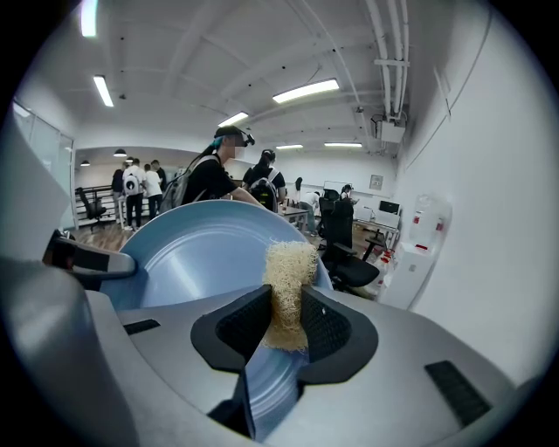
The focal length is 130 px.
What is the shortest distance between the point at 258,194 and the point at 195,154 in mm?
4383

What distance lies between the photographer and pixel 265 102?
2925 millimetres

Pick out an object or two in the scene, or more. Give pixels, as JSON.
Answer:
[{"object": "sponge", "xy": [288, 278]}]

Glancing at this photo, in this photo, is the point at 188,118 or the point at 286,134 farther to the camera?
the point at 286,134

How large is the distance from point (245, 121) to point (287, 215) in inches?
164.07

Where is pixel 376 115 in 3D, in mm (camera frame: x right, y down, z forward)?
(1929, -2311, 2032)

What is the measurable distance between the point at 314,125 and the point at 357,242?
4.01 meters

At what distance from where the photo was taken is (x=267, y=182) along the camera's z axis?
4.143 ft

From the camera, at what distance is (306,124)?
3.87 meters

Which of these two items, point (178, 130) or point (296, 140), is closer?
point (178, 130)

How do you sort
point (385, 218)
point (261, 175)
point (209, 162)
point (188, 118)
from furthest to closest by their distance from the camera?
point (188, 118) → point (385, 218) → point (261, 175) → point (209, 162)

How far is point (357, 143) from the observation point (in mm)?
3445

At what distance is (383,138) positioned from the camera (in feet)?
8.15

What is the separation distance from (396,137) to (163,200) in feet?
13.61

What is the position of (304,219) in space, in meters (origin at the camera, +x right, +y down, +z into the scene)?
(0.379, -0.070, 2.727)

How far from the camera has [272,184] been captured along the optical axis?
130.9 centimetres

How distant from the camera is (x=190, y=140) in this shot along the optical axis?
338.5cm

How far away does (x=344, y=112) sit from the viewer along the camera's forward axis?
8.977 ft
